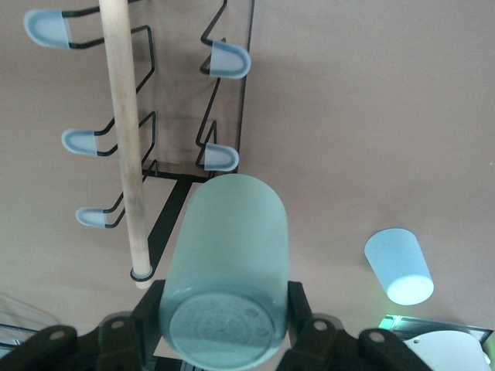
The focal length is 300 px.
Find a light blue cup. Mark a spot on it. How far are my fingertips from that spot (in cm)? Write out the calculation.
Where the fingertips would meet: at (229, 295), depth ≈ 16.4 cm
Light blue cup: at (399, 265), depth ≈ 38.6 cm
Forward = object depth - fingertip depth = 38.6 - 16.4 = 22.2 cm
Right of the fingertips ≈ 20.5 cm
Down from the fingertips ≈ 4.3 cm
Distance = √(forward² + right² + down²) = √(22.2² + 20.5² + 4.3²) = 30.5 cm
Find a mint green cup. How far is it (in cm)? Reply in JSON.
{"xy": [229, 262], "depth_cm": 13.2}
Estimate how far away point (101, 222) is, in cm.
25.4
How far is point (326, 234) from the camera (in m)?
0.445
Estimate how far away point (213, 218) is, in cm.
16.0
